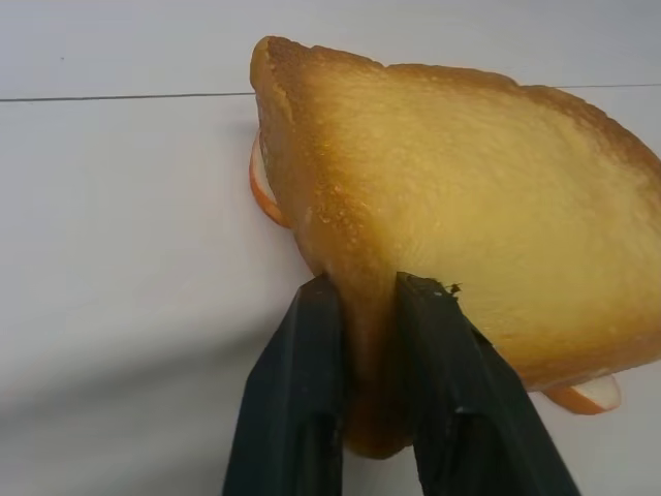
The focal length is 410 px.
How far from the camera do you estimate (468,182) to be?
0.11m

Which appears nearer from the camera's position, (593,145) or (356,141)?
(356,141)

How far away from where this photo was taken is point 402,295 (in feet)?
0.27

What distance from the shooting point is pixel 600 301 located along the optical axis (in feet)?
0.36

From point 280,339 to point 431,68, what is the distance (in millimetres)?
118

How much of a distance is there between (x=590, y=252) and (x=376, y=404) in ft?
0.26

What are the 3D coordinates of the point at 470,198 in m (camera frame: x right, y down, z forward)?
(0.038, -0.015, 0.111)

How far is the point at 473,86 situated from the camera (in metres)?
0.14

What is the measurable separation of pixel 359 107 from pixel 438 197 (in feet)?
0.12

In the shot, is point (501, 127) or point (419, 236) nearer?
point (419, 236)

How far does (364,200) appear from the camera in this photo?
0.315ft

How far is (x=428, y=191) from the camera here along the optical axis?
106 mm

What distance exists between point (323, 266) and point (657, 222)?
0.380 ft

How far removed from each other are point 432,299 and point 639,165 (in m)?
0.12

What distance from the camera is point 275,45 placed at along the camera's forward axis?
12.6cm

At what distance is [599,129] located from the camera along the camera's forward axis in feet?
0.51

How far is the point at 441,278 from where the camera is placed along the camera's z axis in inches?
3.82

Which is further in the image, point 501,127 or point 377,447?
point 501,127

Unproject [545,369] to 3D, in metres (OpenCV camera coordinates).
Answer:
(0.053, 0.029, 0.100)

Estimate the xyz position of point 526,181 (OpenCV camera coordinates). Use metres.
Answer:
(0.059, -0.022, 0.122)

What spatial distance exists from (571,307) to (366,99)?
0.08 m
